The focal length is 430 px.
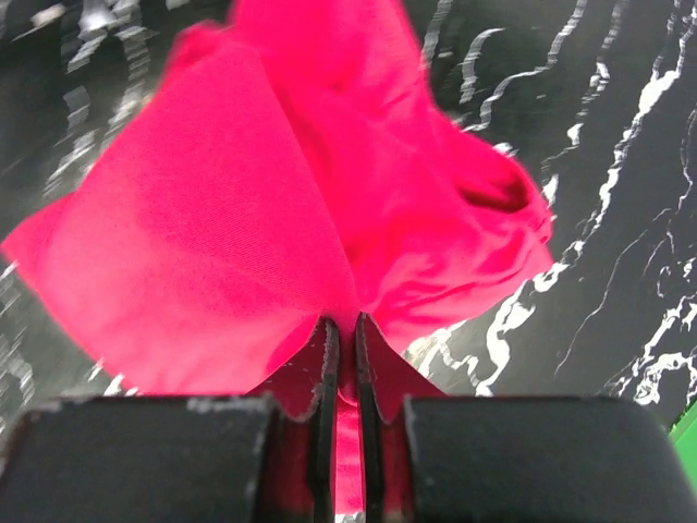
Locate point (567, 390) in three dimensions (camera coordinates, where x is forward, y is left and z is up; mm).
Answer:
(310, -158, -91)

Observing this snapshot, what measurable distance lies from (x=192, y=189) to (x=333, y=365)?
9.5 cm

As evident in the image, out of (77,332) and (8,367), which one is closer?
(77,332)

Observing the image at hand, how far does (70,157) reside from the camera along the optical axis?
21.5 centimetres

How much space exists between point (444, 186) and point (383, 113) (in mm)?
44

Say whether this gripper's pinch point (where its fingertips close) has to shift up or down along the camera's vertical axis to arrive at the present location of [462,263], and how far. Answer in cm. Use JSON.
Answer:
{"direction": "up", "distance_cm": 2.1}

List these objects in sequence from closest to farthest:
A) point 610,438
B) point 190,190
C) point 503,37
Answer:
point 610,438 < point 190,190 < point 503,37

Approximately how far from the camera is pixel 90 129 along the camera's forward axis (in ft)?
0.696

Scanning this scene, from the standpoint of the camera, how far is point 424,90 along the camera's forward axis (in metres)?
0.204

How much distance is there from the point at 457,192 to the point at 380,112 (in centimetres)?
5.4

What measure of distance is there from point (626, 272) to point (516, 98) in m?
0.143

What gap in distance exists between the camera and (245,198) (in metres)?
0.154

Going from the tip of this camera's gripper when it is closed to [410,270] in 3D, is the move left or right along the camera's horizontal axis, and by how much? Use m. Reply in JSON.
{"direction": "right", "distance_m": 0.028}

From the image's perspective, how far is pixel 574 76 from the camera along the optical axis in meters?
0.237

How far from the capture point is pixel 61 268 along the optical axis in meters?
0.172

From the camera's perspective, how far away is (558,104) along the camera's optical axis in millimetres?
241

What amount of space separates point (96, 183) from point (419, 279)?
0.461ft

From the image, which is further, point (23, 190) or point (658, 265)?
point (658, 265)

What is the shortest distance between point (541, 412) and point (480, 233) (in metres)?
0.183

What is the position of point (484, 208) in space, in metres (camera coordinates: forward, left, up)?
(0.217, -0.067, 0.029)

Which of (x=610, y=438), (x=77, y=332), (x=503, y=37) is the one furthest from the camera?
(x=503, y=37)

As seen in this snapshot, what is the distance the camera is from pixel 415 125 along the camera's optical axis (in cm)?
20.1

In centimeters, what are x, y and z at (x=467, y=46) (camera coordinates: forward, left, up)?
(22.4, -6.1, 11.7)

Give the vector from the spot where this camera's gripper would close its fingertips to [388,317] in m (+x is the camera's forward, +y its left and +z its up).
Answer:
(0.054, -0.019, -0.005)

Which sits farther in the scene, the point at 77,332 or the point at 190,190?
the point at 77,332

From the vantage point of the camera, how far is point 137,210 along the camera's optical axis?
0.164 metres

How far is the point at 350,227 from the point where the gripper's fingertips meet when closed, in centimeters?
5.1
